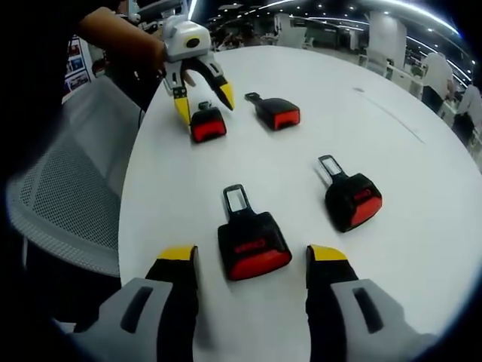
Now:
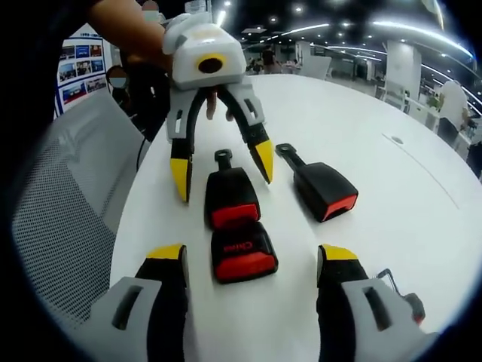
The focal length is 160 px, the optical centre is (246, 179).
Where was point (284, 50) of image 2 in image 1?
[263, 23]
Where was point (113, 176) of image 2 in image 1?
[116, 138]
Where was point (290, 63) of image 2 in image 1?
[269, 35]
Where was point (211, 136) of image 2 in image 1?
[195, 94]
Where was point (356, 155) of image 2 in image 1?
[312, 96]
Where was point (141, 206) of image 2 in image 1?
[143, 149]
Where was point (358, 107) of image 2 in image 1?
[327, 67]
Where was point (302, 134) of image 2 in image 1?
[267, 86]
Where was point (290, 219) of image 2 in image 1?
[251, 131]
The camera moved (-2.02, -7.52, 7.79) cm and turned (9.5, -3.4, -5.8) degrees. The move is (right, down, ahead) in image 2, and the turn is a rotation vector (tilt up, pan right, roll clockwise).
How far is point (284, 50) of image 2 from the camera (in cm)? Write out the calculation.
Match in image 1: (263, 23)
Lens distortion: too large to triangulate
Depth by eye: about 424.7 cm
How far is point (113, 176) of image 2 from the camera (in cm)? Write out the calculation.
Match in image 1: (116, 138)
Lens distortion: too large to triangulate
Depth by eye: about 24.2 cm
